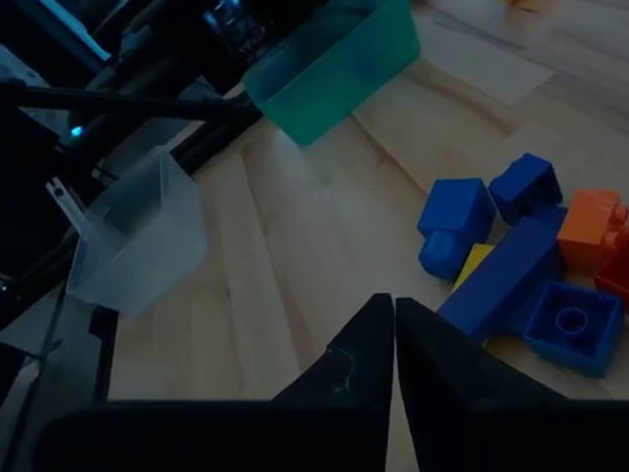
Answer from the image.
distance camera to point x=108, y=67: 42.9 inches
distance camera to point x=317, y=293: 12.5 inches
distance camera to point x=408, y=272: 10.9 inches
